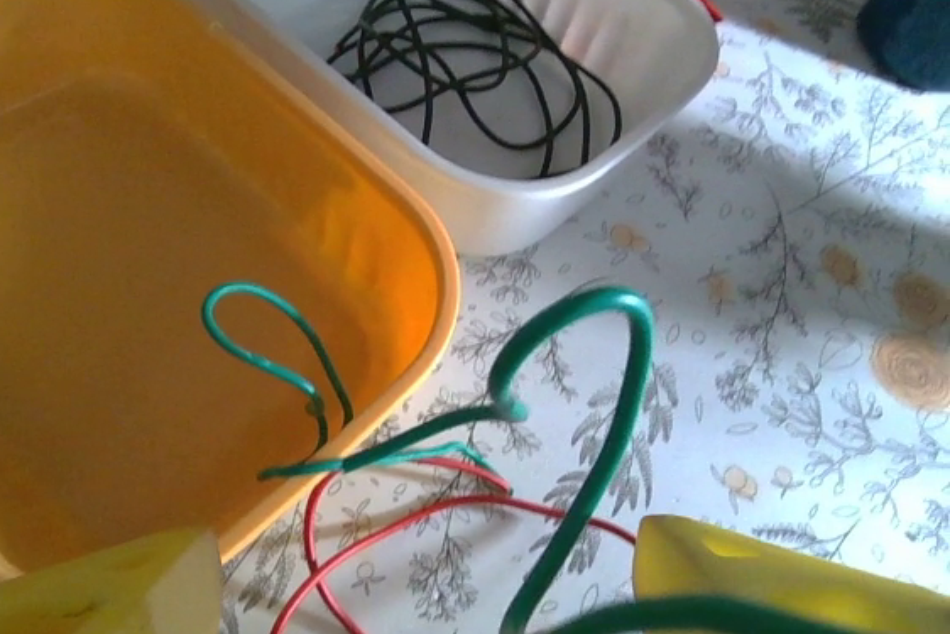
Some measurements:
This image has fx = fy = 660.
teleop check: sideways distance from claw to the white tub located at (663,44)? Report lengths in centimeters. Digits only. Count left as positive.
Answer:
-11.1
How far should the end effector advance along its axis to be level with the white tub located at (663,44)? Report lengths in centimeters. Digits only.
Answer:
25.4
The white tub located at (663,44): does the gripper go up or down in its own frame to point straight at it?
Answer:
up
